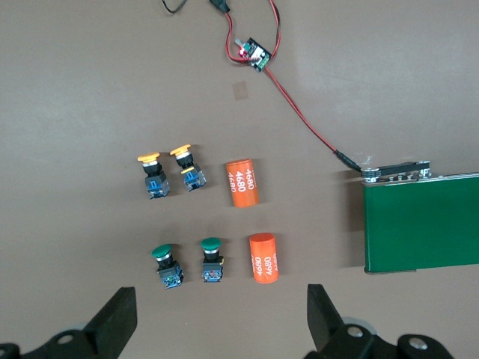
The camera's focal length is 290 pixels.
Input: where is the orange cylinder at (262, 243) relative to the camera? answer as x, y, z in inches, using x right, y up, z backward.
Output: 1.4, -4.2, -20.2
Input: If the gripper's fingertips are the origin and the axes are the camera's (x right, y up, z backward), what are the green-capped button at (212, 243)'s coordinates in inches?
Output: -1.8, -2.0, -14.7
